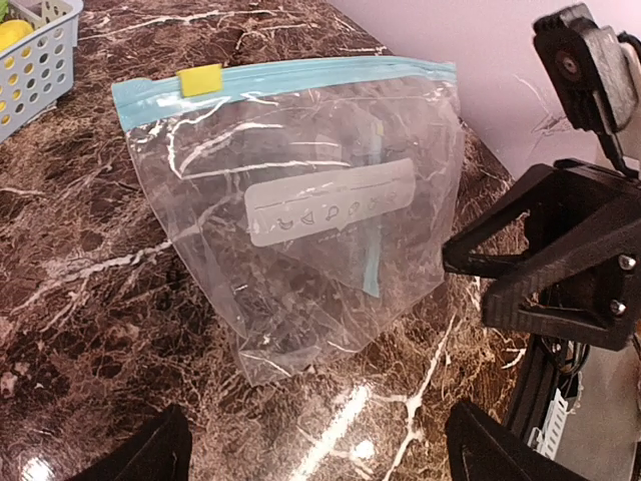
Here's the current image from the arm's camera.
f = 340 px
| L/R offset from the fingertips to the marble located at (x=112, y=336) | left by 12.6 centimeters |
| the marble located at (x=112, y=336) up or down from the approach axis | down |
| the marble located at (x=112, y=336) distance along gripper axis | 8.0 centimeters |
